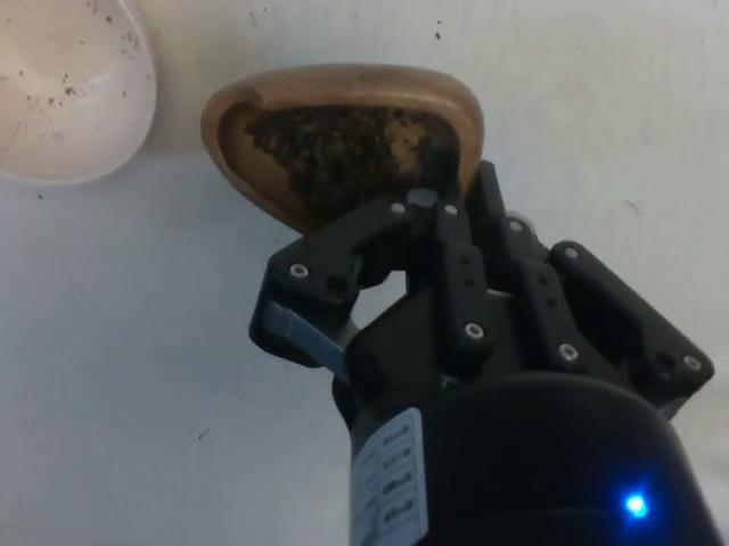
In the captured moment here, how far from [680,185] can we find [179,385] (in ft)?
1.20

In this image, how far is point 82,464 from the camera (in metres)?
0.57

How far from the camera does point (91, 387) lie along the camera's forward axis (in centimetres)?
51.7

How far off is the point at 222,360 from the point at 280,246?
0.11m

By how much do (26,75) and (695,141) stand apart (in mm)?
374

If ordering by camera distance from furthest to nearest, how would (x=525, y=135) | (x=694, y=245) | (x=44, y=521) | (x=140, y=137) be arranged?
(x=44, y=521) → (x=694, y=245) → (x=525, y=135) → (x=140, y=137)

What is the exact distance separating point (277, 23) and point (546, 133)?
6.39 inches

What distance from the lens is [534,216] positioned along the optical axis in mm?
433

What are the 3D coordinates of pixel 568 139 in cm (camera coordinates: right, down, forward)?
(11.7, -8.5, 40.3)

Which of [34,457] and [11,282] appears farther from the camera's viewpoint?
[34,457]

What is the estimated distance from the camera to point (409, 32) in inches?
14.48

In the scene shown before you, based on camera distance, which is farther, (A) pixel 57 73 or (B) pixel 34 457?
(B) pixel 34 457

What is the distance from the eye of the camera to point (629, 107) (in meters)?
0.39

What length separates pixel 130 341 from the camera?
49.2 cm

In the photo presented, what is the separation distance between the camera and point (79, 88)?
0.38 m

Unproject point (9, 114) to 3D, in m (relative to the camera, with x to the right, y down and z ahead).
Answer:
(-0.189, -0.091, 0.371)

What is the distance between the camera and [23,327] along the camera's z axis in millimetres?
483
